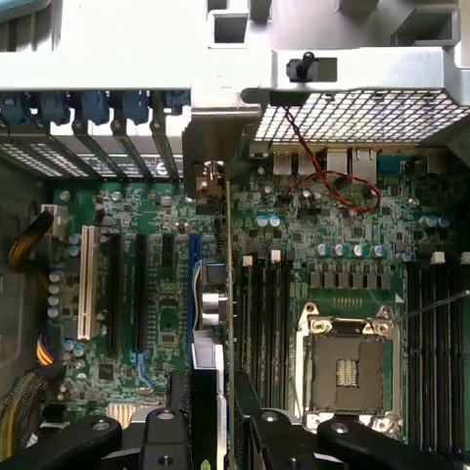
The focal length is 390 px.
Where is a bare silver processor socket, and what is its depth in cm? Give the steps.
Position in the image: (347, 367)
Edge pixels: (294, 366), (401, 370)
Size in the image = √((401 - 294)² + (370 - 366)²) = 107 px
True size ≈ 7.8 cm
Distance = focal length · true size / size in the image = 390 · 7.8 / 107 = 28.4 cm
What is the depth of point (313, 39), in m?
0.319
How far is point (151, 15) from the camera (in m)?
0.334
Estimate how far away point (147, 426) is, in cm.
9.5
